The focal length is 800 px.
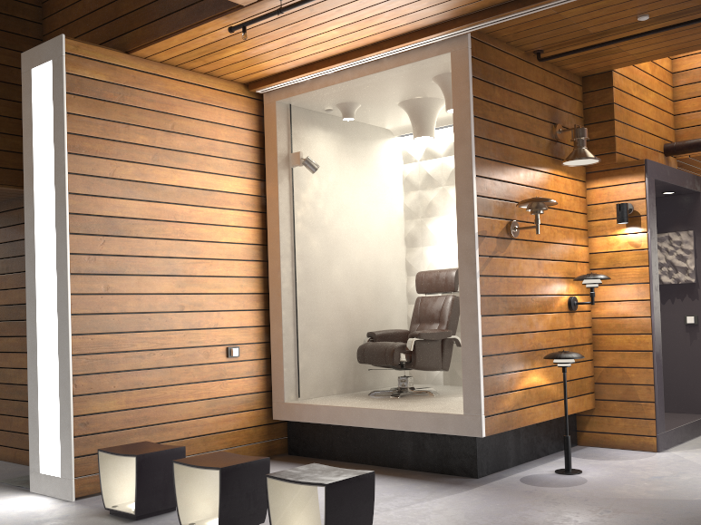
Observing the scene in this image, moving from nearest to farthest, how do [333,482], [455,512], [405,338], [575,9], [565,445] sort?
[333,482], [455,512], [575,9], [565,445], [405,338]

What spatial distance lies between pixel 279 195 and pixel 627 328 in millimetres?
3006

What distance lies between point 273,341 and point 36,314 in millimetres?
1836

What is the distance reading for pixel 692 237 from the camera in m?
7.27

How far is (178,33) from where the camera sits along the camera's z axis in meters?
5.45

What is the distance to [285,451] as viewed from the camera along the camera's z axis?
6.68 meters

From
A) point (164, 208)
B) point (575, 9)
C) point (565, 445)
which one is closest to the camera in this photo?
point (575, 9)

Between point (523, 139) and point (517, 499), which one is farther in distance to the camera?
point (523, 139)

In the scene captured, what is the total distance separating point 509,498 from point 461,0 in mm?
3071

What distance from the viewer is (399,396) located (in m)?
6.51

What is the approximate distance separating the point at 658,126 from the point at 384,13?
10.9 feet

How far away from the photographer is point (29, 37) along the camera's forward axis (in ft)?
21.5

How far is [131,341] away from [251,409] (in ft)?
4.06

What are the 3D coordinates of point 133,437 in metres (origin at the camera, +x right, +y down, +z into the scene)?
(-1.51, 1.22, 5.62)

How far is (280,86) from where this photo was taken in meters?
6.48

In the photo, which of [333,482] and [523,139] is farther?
[523,139]

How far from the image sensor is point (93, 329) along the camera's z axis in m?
5.45

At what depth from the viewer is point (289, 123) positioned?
6.71m

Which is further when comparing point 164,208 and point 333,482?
point 164,208

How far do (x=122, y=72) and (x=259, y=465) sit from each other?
3038 millimetres

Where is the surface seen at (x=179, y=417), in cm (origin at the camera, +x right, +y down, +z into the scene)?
(-126, 114, 592)

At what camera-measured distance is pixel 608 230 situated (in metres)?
6.49

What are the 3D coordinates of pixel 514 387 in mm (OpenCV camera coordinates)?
(1151, 878, 5573)
